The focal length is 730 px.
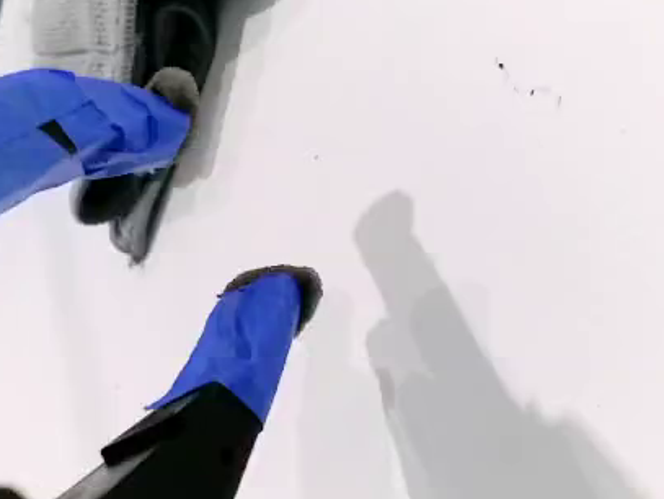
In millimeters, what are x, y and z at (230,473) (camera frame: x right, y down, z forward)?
(-13, 28, 94)

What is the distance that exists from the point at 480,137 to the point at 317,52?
2.65 inches

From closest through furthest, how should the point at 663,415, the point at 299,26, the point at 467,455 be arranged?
1. the point at 663,415
2. the point at 467,455
3. the point at 299,26

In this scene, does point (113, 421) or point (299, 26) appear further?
point (113, 421)

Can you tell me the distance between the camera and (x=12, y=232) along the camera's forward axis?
479 millimetres

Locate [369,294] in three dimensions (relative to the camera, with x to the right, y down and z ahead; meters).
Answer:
(0.008, 0.009, 0.153)

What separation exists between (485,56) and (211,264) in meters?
0.11

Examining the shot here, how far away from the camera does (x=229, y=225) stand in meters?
0.21

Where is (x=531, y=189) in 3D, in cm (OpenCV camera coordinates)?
(3.3, -1.0, 12.1)

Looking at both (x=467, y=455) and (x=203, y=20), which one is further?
(x=203, y=20)

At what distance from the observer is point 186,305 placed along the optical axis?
229 mm

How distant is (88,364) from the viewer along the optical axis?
30.3 cm

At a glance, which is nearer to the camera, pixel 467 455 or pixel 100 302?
pixel 467 455

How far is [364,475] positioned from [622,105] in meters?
0.08

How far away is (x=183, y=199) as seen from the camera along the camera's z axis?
24.4 centimetres

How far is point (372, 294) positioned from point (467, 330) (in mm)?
29

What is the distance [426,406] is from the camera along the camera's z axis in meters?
0.13

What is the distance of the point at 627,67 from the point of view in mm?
109

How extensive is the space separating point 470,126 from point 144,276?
16.2 centimetres

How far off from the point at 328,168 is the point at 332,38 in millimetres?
34

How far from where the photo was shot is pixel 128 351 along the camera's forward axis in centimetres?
26.7

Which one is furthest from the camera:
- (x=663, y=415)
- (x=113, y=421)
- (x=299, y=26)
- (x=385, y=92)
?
(x=113, y=421)

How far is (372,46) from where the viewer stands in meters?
0.17
